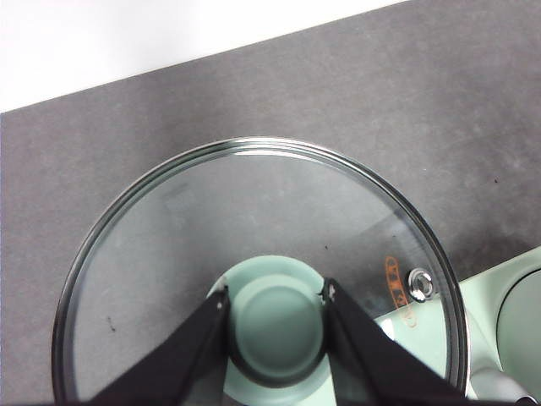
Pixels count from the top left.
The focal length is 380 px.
Q1. As seen in the photo, which lies farther from the camera: the spot at [461, 186] or the spot at [172, 326]?
1. the spot at [461, 186]
2. the spot at [172, 326]
A1. 1

Q2. As seen in the photo, which lies farther from the camera: the spot at [193, 168] or the spot at [25, 246]?
1. the spot at [193, 168]
2. the spot at [25, 246]
A2. 2

Q3. Distance from camera to the spot at [109, 329]: does it exceed 80 cm?
1. No
2. Yes
A3. 1

Q4. Is the spot at [14, 375] less than 15 cm away from where the picture was taken?
1. Yes
2. No
A4. 2

Q5. Is the spot at [122, 329] less than 80 cm out from the lens?
1. Yes
2. No
A5. 1

Q6. Judging from the image, how far is the spot at [172, 326] from the spot at [193, 168]?
1. 27 cm
2. 19 cm
3. 38 cm
A6. 1

